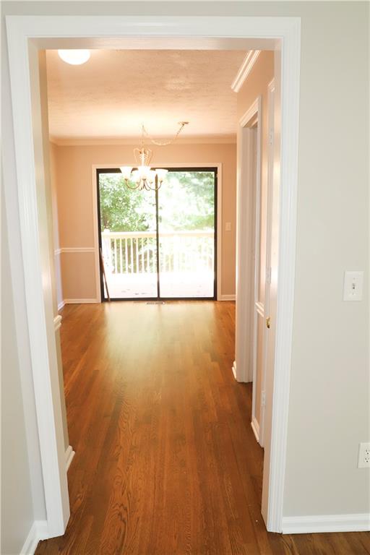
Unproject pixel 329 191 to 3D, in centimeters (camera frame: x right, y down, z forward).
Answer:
(60, -36, 167)

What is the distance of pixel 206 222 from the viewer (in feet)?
21.4

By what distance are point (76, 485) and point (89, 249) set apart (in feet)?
14.9

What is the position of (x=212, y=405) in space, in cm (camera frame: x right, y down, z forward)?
(22, 99, 309)

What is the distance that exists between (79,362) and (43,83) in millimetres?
2659

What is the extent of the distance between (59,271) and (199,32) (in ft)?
17.1

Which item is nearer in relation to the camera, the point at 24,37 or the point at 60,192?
the point at 24,37

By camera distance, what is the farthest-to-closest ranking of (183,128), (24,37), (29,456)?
(183,128)
(29,456)
(24,37)

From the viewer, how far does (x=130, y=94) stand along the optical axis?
3.61 m

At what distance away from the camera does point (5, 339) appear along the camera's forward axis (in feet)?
5.20

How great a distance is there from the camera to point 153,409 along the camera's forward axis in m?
3.04

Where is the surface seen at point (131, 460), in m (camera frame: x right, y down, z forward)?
(-0.33, 1.11, 2.43)

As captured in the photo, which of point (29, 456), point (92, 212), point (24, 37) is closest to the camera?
point (24, 37)

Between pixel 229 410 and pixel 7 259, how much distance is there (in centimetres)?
206

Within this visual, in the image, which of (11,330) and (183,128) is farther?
(183,128)

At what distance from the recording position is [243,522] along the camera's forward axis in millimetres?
1941

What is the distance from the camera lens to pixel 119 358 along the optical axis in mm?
4090

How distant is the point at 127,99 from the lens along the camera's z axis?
379 centimetres

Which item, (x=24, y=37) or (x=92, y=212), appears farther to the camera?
(x=92, y=212)

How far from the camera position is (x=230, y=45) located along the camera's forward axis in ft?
5.35

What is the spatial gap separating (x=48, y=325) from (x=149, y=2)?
1.36 m

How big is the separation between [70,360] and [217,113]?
3087 mm

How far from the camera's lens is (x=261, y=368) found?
104 inches
